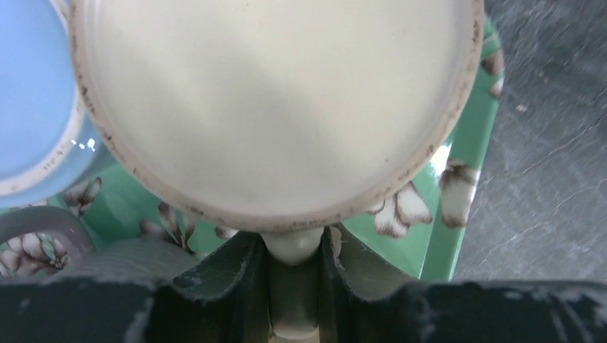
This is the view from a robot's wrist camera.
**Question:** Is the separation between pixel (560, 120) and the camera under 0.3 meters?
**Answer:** yes

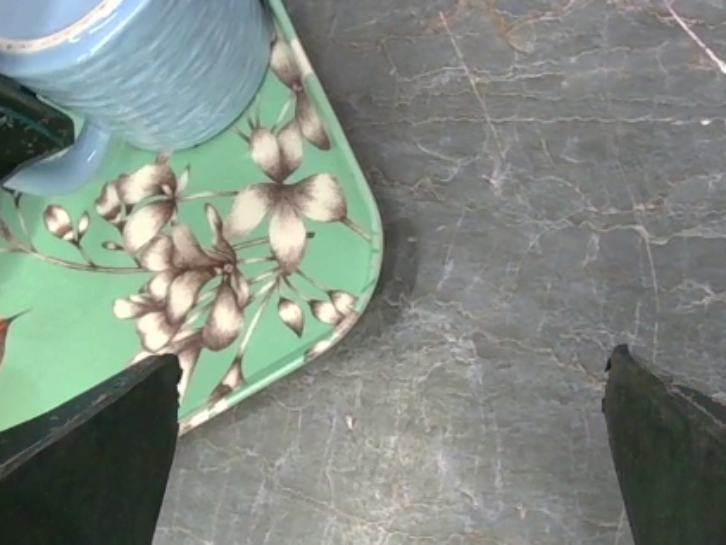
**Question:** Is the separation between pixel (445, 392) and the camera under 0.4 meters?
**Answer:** yes

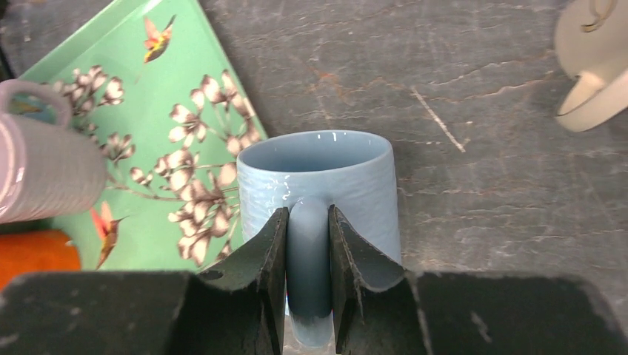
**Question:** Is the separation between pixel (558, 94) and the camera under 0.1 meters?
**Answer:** no

